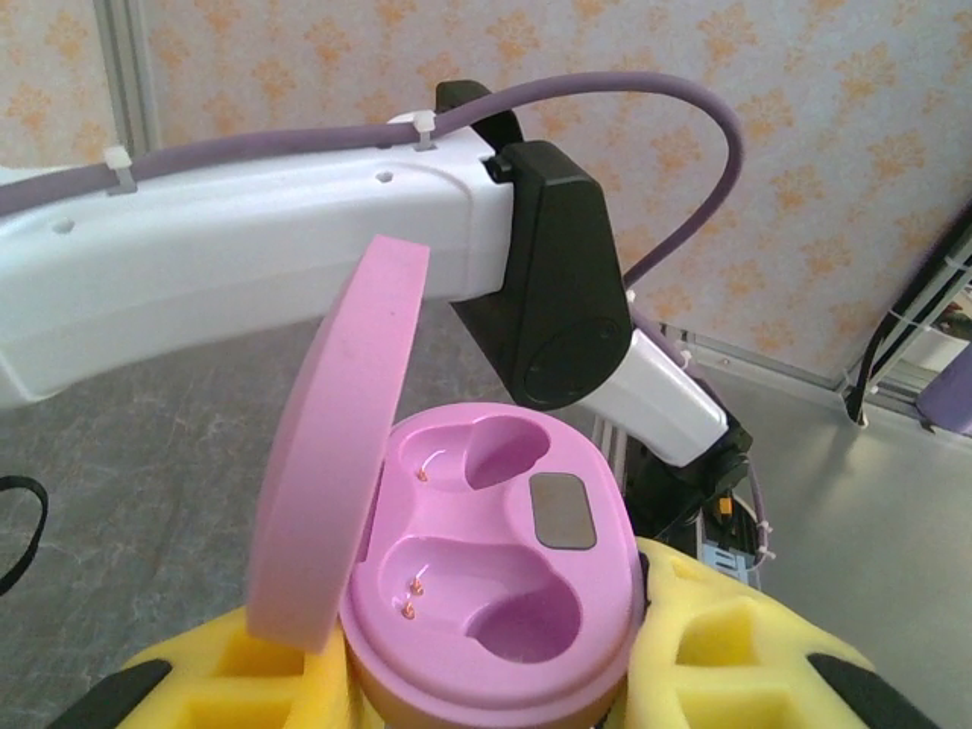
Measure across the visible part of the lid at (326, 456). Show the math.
True size ~ 5.1 cm
Edge pixels: (279, 642), (382, 237)
Size in the image = sqrt((382 - 279)**2 + (642 - 237)**2) = 418 px
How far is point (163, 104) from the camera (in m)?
0.802
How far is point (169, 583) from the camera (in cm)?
41.5
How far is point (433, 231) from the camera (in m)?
0.207
